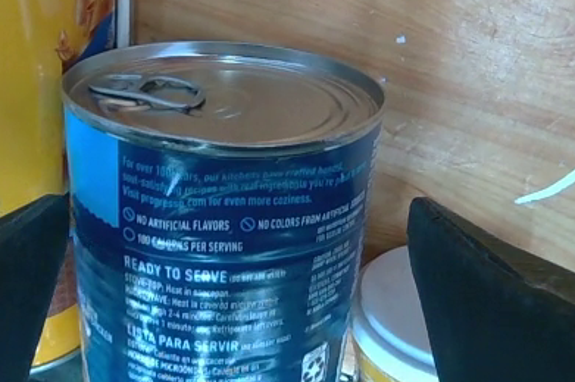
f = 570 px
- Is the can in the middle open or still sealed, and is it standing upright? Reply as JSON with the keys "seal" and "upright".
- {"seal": "sealed", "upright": true}
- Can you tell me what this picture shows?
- A blue-labelled soup can with a pull tab stands between two dark gripper fingers, with a yellow container on the left, a white-lidded one on the right and a wooden surface behind.
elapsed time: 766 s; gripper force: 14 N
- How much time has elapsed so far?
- The elapsed time is 766 s.
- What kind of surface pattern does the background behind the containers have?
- It has a light brown wood grain with a few pale marks on it.
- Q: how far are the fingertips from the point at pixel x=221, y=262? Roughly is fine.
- 2 centimeters
